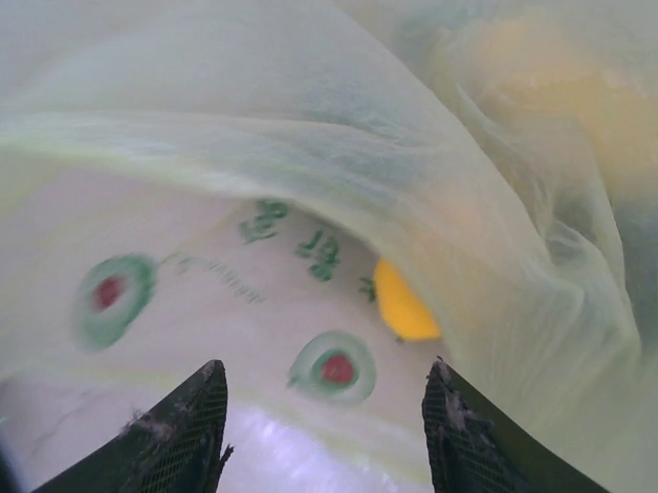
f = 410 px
**Question:** Which has more distance from the camera: point (x=20, y=335) or point (x=554, y=420)?
**Answer:** point (x=20, y=335)

**Question:** What depth would a depth sensor at the camera report for point (x=486, y=60)?
**Answer:** 24.7 centimeters

**Question:** Farther one, point (x=75, y=233) or point (x=353, y=452)?
**Answer:** point (x=75, y=233)

**Question:** Where along the depth axis is point (x=232, y=351), counting from the camera?
**Answer:** 25.5 centimeters

**Question:** what depth is point (x=239, y=471) at
**Answer:** 23.8 centimeters

